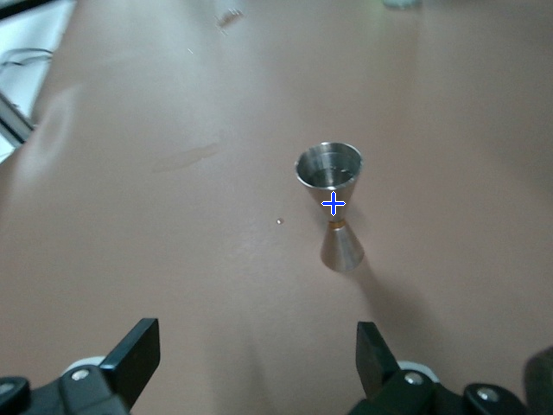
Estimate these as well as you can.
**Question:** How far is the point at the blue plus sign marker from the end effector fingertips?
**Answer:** ~4.5 inches

